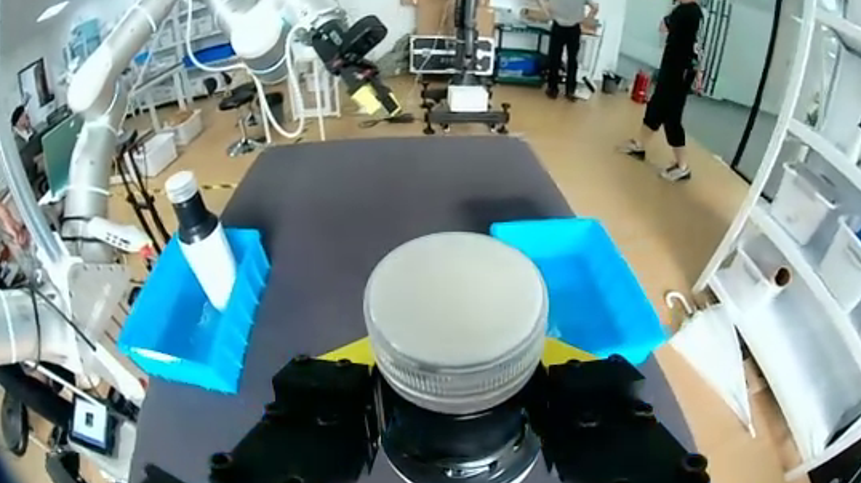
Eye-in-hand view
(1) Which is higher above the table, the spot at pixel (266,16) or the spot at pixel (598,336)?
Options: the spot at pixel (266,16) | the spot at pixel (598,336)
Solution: the spot at pixel (266,16)
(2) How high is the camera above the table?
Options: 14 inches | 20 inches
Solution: 14 inches
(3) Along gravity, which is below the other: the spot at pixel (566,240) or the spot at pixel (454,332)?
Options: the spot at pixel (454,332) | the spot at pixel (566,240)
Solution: the spot at pixel (566,240)
